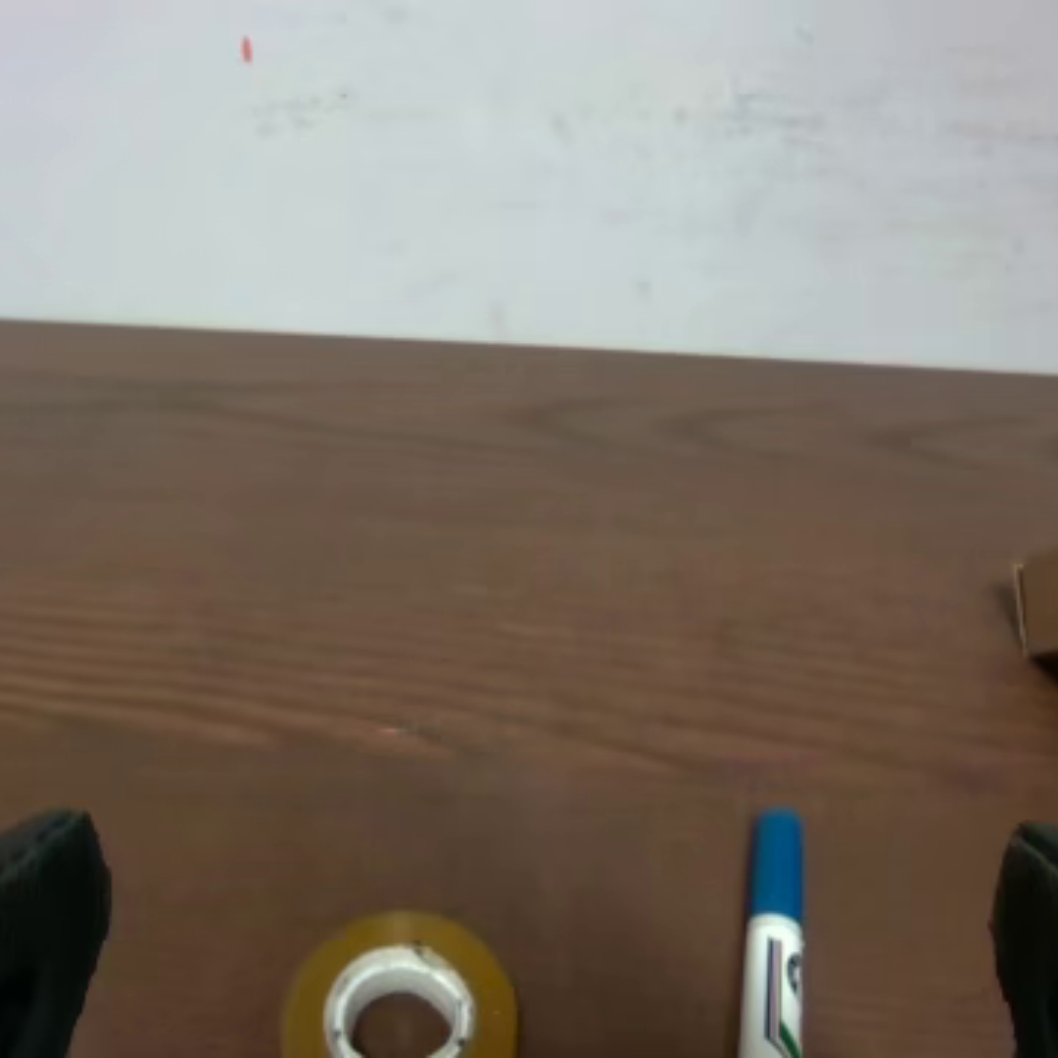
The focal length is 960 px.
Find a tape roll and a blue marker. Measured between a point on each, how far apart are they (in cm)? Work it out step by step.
Tape roll: pixel (407, 953), depth ≈ 23.8 cm
Blue marker: pixel (774, 930), depth ≈ 25.0 cm
Difference across the image ≈ 9.5 cm
Depth difference = 25.0 - 23.8 = 1.2 cm
Total distance = √(difference across the image² + depth difference²) = √(9.5² + 1.2²) = 9.6 cm
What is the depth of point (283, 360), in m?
0.584
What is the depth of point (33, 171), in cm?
56.7
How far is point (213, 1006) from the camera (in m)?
0.244
